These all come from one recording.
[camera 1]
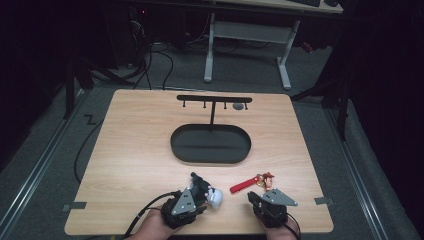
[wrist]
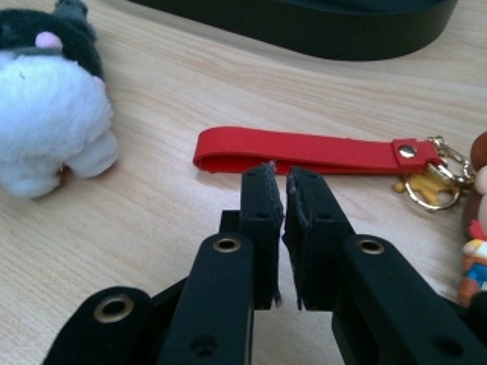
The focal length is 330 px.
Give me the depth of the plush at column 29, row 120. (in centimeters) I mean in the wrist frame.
12.0
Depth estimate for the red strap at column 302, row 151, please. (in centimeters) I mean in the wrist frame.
14.5
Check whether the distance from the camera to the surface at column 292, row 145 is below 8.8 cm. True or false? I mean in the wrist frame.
false
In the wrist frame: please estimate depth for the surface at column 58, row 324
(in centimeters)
12.0
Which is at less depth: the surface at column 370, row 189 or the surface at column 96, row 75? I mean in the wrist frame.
surface at column 370, row 189
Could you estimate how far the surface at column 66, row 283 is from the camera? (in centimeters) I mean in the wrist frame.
12.9
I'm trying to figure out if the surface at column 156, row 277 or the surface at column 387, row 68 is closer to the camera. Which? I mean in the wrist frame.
surface at column 156, row 277
